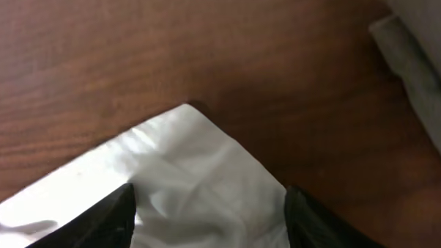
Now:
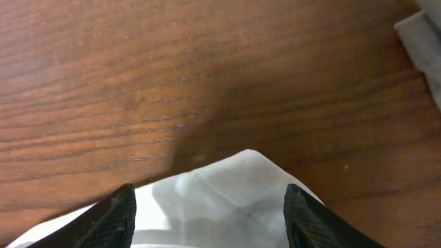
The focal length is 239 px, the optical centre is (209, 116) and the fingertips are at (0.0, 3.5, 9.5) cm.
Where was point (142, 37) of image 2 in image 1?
[120, 42]
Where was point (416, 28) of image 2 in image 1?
[390, 31]
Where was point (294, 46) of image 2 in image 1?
[271, 50]
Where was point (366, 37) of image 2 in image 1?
[343, 40]
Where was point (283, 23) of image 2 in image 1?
[260, 26]
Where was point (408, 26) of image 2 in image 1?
[381, 28]
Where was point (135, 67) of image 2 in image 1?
[113, 73]
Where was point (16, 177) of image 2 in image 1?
out of view
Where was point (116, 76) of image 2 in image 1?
[93, 83]
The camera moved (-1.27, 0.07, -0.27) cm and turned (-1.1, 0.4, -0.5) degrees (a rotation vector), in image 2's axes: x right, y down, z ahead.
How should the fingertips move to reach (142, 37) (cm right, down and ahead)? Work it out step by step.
Match in image 1: (120, 42)
Lens distortion: small
With the camera's turn undone = (120, 42) rotated by (1.1, -0.4, 0.5) degrees = (118, 36)
Disparity in x = 118 − 142 = -24 px
Pixels from centre = 118 − 209 = -91 px
Depth = (focal length × move right − pixels from centre × move ahead) ÷ disparity = (239 × (-1.27) − (-91) × (-0.27)) ÷ (-24) = (-303.53 − 24.57) ÷ (-24) = -328.1 ÷ (-24) = 13.7 cm
Right of the camera = (x − centre x) × depth ÷ focal length = (142 − 209) × 13.7 ÷ 239 = -3.8 cm
Down from the camera = (y − centre y) × depth ÷ focal length = (37 − 116) × 13.7 ÷ 239 = -4.5 cm
From the fingertips = (right, down, depth) − fingertips = (-3.8, -4.5, 13.7) − (0.0, 3.5, 9.5) = (-3.8, -8.0, 4.2) cm
Between the fingers? no
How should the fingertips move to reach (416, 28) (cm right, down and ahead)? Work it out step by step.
Match in image 1: (390, 31)
Lens distortion: small
With the camera's turn undone = (390, 31) rotated by (1.1, -0.4, 0.5) degrees = (389, 28)
Disparity in x = 389 − 416 = -27 px
Pixels from centre = 389 − 209 = 180 px
Depth = (focal length × move right − pixels from centre × move ahead) ÷ disparity = (239 × (-1.27) − 180 × (-0.27)) ÷ (-27) = (-303.53 − (-48.6)) ÷ (-27) = -254.93 ÷ (-27) = 9.4 cm
Right of the camera = (x − centre x) × depth ÷ focal length = (416 − 209) × 9.4 ÷ 239 = 8.1 cm
Down from the camera = (y − centre y) × depth ÷ focal length = (28 − 116) × 9.4 ÷ 239 = -3.5 cm
From the fingertips = (right, down, depth) − fingertips = (8.1, -3.5, 9.4) − (0.0, 3.5, 9.5) = (8.1, -7.0, -0.1) cm
Between the fingers? no
